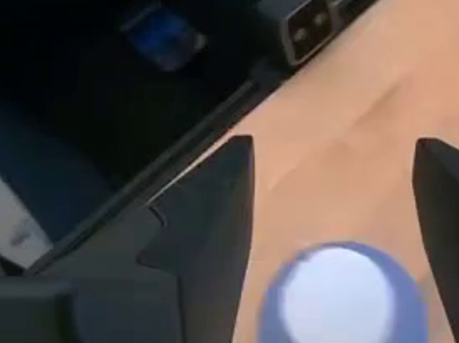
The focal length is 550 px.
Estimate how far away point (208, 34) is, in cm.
68.6
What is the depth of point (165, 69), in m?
0.661
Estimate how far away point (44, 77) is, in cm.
67.9
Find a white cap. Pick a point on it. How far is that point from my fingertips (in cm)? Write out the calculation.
Where the fingertips would meet: pixel (343, 190), depth ≈ 10.9 cm
White cap: pixel (337, 293), depth ≈ 13.2 cm
Forward = object depth - fingertip depth = 13.2 - 10.9 = 2.3 cm
Right of the fingertips ≈ 0.1 cm
Down from the fingertips ≈ 2.9 cm
Total distance = sqrt(forward^2 + right^2 + down^2) = sqrt(2.3^2 + 0.1^2 + 2.9^2) = 3.7 cm
